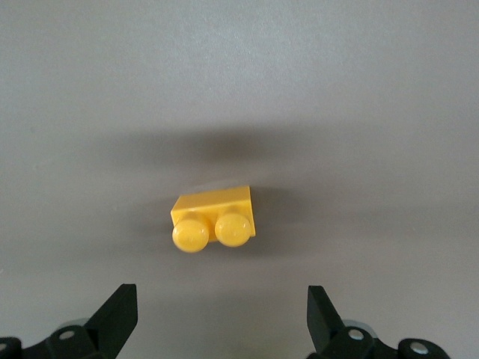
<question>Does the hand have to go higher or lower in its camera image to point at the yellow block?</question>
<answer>Up</answer>
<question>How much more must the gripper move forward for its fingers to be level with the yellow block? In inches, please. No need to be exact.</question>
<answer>About 3 inches</answer>
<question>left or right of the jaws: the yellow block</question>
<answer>Left</answer>
